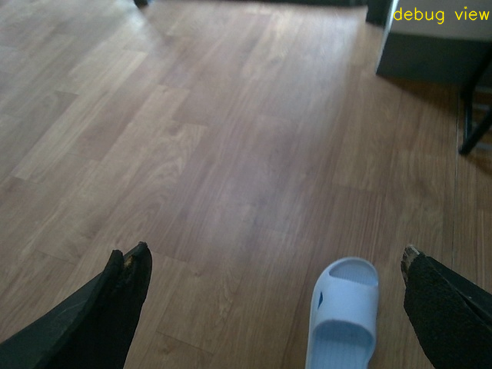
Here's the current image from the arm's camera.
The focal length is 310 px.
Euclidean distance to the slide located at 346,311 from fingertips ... 35.0 cm.
